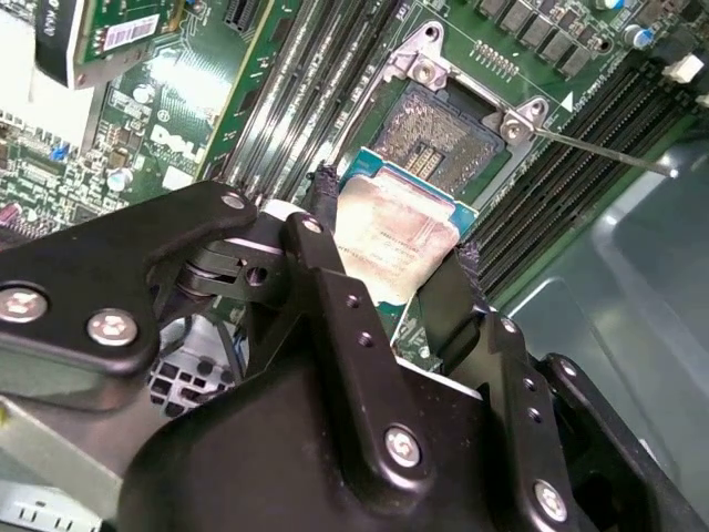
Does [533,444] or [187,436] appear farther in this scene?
[533,444]

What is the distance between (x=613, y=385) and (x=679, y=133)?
0.114 metres

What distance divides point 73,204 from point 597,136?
252 mm

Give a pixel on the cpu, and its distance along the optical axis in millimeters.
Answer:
(381, 249), 149 millimeters

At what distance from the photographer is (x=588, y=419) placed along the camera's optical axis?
9.8 cm

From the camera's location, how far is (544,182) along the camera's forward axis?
20.4 cm

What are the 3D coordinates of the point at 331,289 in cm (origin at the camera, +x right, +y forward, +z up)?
(-0.4, 8.5, -0.5)

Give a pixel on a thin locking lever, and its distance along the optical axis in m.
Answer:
(603, 152), 0.150 m

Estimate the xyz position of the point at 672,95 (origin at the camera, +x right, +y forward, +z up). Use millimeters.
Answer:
(131, 177, 68)

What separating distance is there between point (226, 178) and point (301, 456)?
16.8cm

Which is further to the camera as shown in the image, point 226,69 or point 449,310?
point 226,69

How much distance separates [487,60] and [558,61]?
28mm

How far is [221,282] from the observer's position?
0.333 feet

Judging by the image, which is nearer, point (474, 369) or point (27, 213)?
point (474, 369)

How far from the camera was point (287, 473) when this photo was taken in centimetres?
5.8

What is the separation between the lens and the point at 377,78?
0.595ft

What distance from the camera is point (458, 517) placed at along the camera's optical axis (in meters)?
0.064

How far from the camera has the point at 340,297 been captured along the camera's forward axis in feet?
0.277

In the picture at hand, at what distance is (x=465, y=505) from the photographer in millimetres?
67
